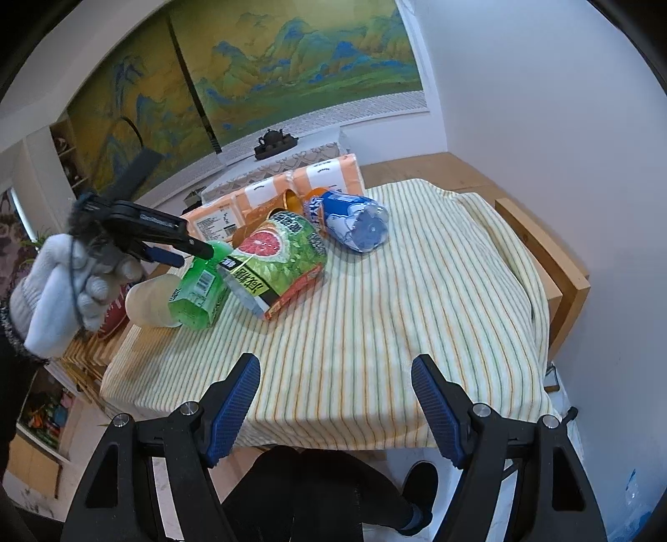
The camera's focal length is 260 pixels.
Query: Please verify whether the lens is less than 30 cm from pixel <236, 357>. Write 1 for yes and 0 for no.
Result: 1
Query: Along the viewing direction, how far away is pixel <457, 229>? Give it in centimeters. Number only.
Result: 30.3
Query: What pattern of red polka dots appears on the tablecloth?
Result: None; the tablecloth is striped.
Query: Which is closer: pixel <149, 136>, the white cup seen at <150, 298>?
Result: white cup seen at <150, 298>
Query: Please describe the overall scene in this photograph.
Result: A table covered with a striped cloth stands beside a pale wall, with several containers and a packet clustered toward its far left side. A gloved hand at the left holds a black gripper device, while two black gripper jaws with blue pads extend from the bottom of the view. Behind the table hangs a large green and gold landscape painting with blue mountains.
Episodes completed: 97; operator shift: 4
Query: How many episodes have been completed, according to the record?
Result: The record states that 97 episodes have been completed.
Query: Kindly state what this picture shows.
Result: The picture shows gripper devices near a cloth-covered table holding bottles and other packaged items, with a landscape mural in the background.
